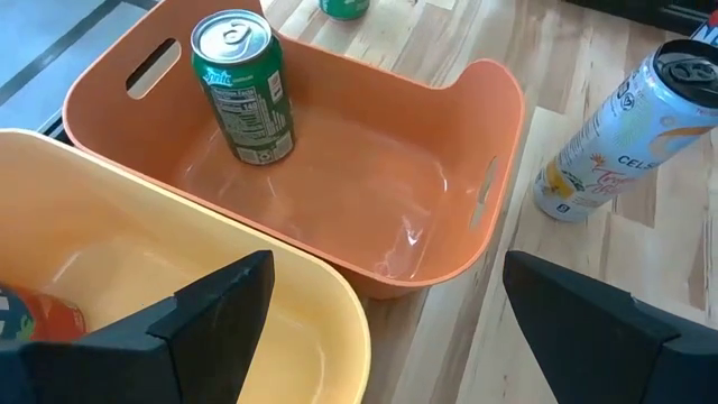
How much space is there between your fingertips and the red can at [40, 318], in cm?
24.1 cm

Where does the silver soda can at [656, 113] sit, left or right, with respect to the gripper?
right

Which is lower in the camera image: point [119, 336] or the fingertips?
point [119, 336]

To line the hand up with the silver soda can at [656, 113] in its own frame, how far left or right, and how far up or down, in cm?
16.6 cm right; 3.3 cm up

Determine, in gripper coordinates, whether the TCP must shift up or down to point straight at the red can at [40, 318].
down

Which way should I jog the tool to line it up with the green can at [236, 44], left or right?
left

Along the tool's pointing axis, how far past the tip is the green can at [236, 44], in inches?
6.8 in

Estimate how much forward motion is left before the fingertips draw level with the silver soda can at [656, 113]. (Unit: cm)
12.4 cm

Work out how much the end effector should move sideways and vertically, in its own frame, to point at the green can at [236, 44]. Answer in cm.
9.7 cm left; 7.4 cm up

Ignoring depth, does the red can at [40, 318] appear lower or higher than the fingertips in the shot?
lower

